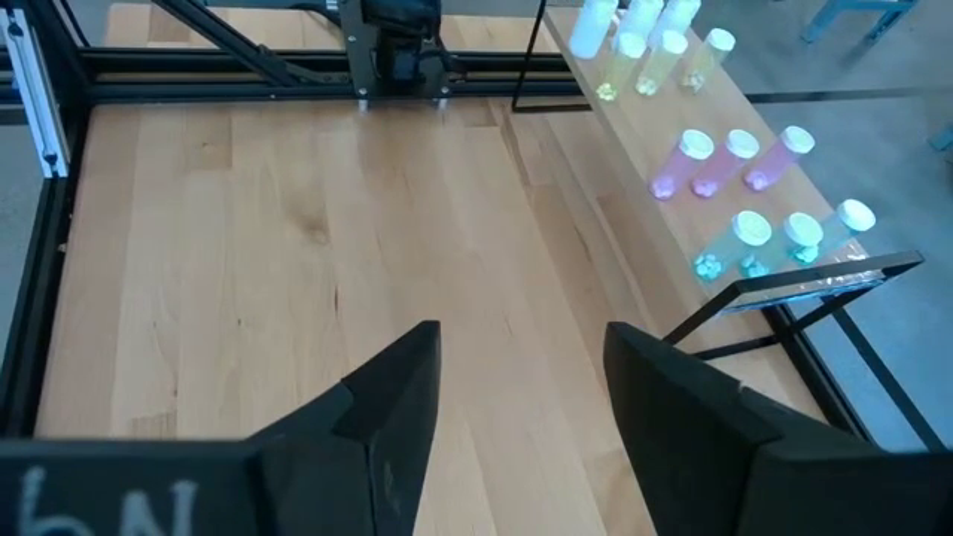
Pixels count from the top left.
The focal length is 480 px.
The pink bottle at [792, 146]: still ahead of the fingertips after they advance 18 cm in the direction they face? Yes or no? Yes.
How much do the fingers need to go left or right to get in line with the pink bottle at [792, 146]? Right: 267 mm.
